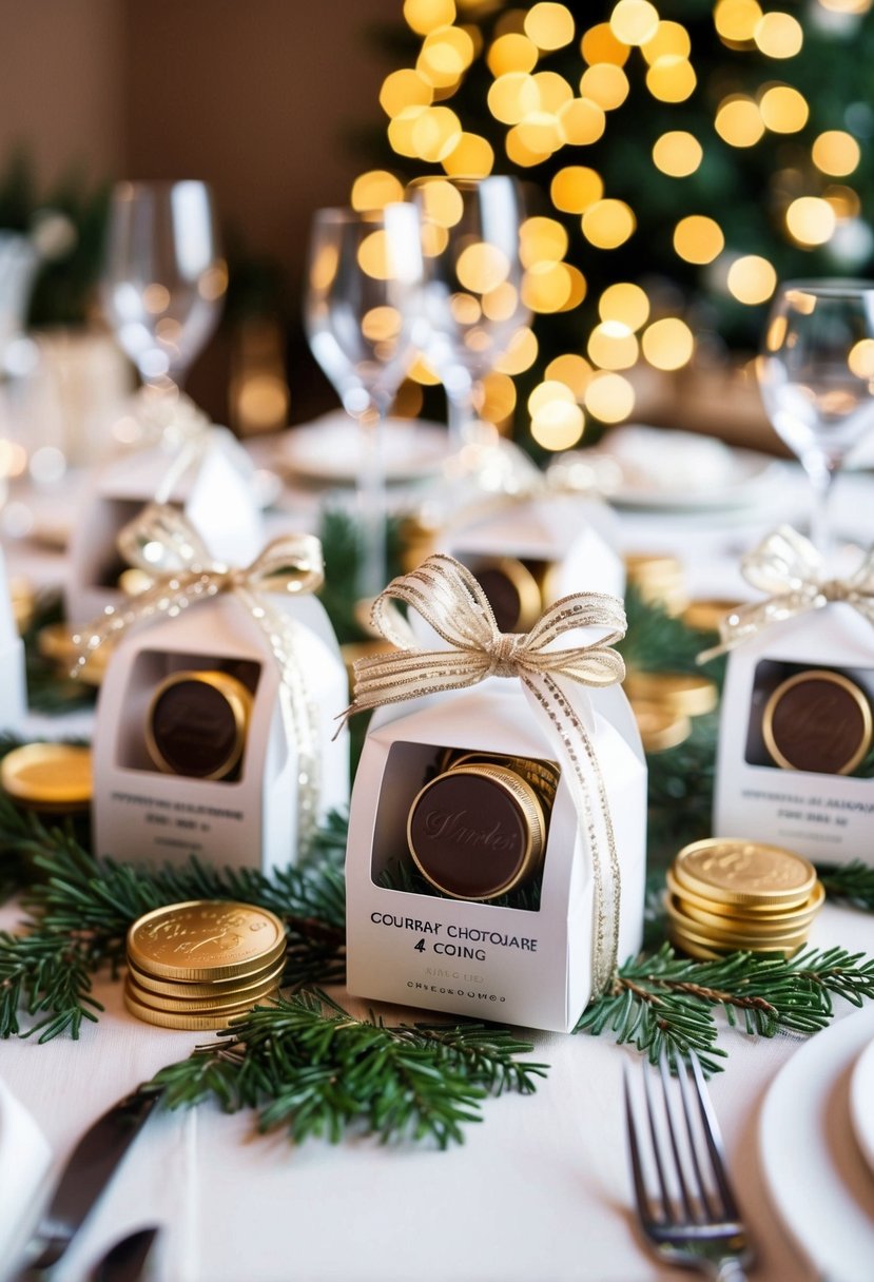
[request] Could you estimate how far the pine sprig located at (350, 1070) is from the camera? (in inches)
[reply] 21.3
[request] Which is the longer object end to end, the embossed gold coin located at (206, 939) or the gold ribbon bow located at (539, 681)?
[reply] gold ribbon bow
[request] To grasp the gold ribbon bow located at (539, 681), what opening width is needed? (in inches)
[reply] 3.3
[request] Width of the white favor box located at (487, 932) please. (in inches)
[reply] 3.2
[request] how far away is the white favor box located at (487, 932) from the camera in this shot
(in inches)
[reply] 22.7
